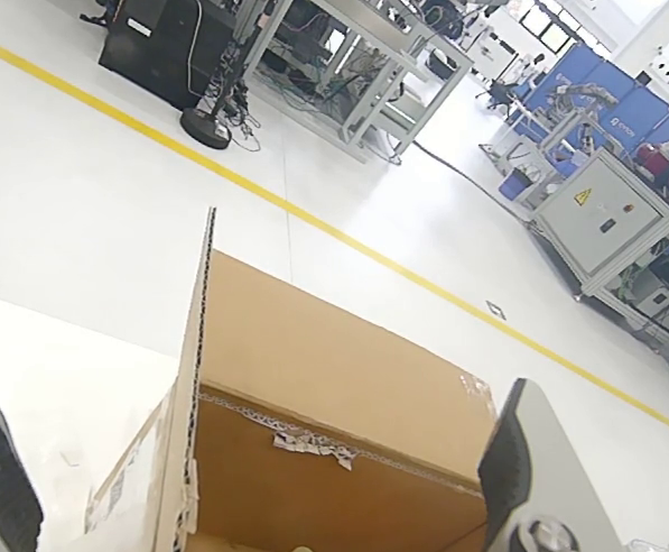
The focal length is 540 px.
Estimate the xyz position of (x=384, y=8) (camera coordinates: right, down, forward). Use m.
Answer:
(0.316, -1.728, 3.802)

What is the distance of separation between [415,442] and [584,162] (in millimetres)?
5648

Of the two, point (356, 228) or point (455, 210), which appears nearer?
point (356, 228)

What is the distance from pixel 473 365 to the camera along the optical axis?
2588 mm

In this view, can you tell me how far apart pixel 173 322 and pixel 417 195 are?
8.982ft

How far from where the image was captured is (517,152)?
613.4 centimetres

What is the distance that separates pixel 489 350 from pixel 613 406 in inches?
44.38

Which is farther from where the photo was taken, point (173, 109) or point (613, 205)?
point (613, 205)

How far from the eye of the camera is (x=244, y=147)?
277.5 cm

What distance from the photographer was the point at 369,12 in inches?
137.49

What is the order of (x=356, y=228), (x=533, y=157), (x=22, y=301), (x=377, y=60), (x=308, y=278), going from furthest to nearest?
(x=533, y=157), (x=377, y=60), (x=356, y=228), (x=308, y=278), (x=22, y=301)

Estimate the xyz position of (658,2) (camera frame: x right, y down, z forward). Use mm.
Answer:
(3682, -3087, 6871)

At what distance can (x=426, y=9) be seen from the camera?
421.2 centimetres

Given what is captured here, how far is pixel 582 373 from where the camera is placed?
3.425 metres

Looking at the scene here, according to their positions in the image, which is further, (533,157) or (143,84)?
(533,157)

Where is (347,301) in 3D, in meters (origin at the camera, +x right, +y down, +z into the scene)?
(0.053, 0.107, 2.287)

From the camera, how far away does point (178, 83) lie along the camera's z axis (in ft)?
8.358

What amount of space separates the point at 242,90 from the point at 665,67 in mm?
5725

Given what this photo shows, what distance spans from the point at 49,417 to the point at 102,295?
3.632 feet

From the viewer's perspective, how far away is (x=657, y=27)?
6.373 metres

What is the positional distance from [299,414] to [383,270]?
2.397m

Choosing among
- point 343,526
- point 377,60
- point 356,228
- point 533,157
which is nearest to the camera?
point 343,526

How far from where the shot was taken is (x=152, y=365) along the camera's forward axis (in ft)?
1.696
